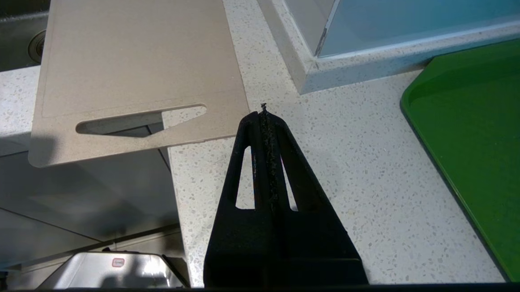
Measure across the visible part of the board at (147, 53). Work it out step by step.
Physical size ~ 25.6 cm
Edge pixels: (40, 70), (231, 40)
Size in pixels = sqrt((231 - 40)**2 + (70 - 40)**2) = 193 px
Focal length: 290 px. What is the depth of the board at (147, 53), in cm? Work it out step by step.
Depth = focal length * physical size / size in pixels = 290 * 25.6 / 193 = 38.5 cm
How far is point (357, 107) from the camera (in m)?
0.364
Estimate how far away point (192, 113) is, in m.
0.354
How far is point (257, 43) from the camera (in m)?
0.407
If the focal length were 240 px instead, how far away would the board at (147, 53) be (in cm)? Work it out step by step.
Depth = focal length * physical size / size in pixels = 240 * 25.6 / 193 = 31.8 cm
